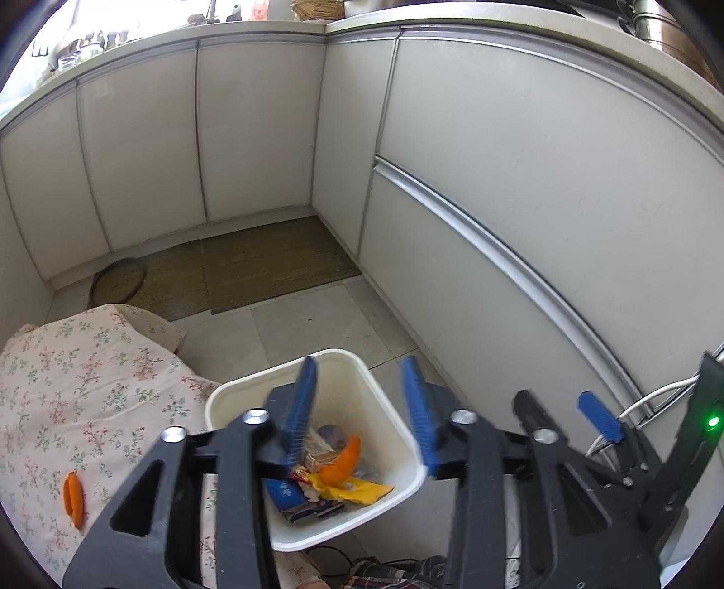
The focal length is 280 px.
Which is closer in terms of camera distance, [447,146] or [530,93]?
[530,93]

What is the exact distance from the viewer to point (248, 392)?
0.333 meters

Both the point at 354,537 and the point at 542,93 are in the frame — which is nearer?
the point at 542,93

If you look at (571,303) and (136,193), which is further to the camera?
(136,193)

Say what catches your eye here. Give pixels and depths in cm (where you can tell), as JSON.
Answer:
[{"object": "floral-cloth worktop", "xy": [90, 385]}, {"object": "white plastic bin", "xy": [235, 394], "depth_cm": 32.1}]

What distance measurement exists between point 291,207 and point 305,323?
518mm

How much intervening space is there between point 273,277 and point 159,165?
538mm

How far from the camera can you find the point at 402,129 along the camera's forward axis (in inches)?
19.27

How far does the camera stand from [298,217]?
1.076 metres

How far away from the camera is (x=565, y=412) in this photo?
1.048 feet

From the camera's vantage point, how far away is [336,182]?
0.806 meters

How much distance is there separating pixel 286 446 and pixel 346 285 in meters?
0.800

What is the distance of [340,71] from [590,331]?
0.836 meters

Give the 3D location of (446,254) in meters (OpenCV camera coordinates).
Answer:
(0.156, -0.077, 0.495)

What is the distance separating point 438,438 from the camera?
72 millimetres

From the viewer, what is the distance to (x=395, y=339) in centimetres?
74.5

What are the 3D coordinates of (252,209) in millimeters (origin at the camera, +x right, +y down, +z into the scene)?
(-399, -319, 930)

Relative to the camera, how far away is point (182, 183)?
71.5 centimetres
